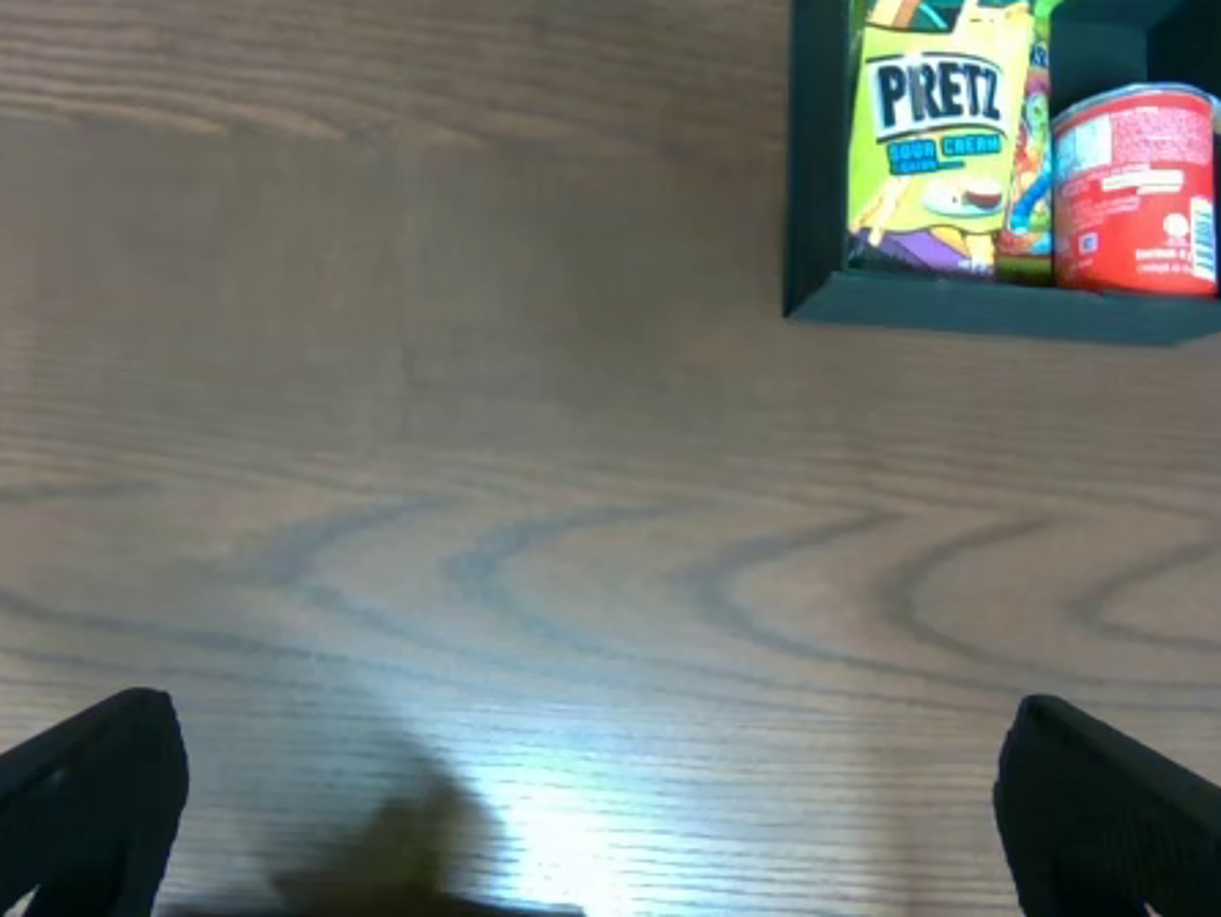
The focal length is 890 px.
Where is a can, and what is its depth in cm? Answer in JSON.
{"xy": [1134, 209], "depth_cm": 40.2}
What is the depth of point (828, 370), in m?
0.456
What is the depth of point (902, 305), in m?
0.419
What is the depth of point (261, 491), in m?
0.431
